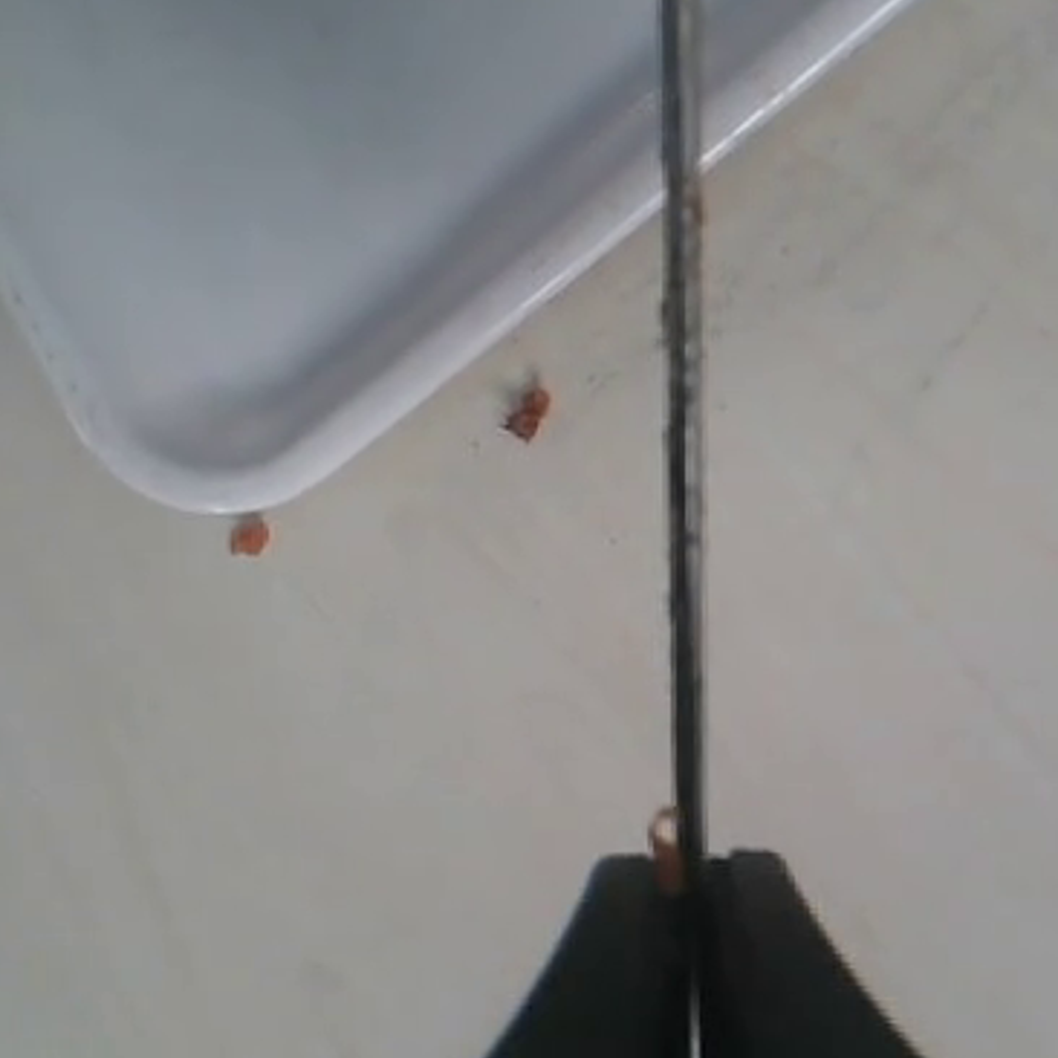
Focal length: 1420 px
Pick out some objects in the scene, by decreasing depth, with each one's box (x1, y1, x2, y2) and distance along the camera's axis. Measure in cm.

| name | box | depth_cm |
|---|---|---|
| reddish-brown crumb | [228, 515, 272, 558] | 23.0 |
| reddish-brown crumb | [503, 379, 552, 442] | 21.5 |

